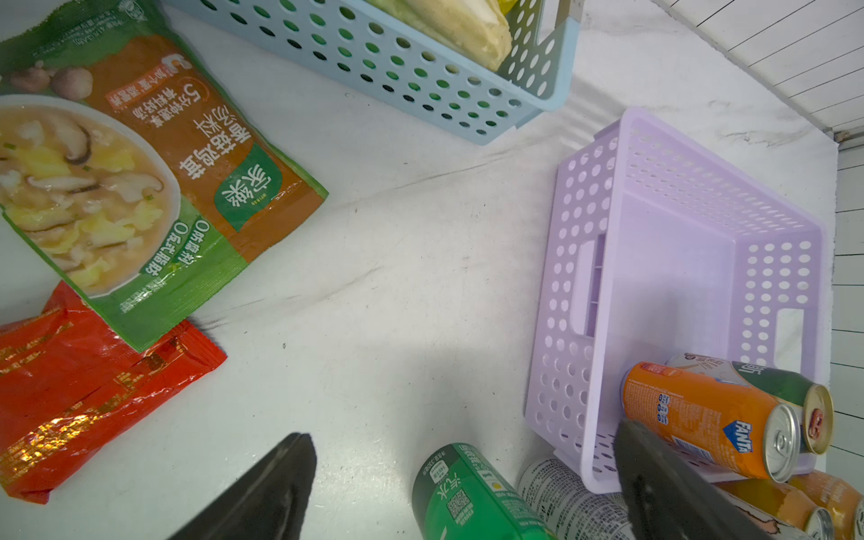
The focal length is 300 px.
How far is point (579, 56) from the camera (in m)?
0.30
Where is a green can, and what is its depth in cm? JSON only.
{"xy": [466, 503], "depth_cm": 18.3}
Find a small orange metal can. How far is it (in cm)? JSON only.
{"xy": [724, 422], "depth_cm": 22.7}
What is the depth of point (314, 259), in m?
0.21
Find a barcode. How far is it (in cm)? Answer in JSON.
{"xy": [685, 445], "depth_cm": 25.4}
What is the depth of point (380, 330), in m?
0.23
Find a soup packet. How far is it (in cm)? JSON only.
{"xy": [148, 192], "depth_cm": 16.1}
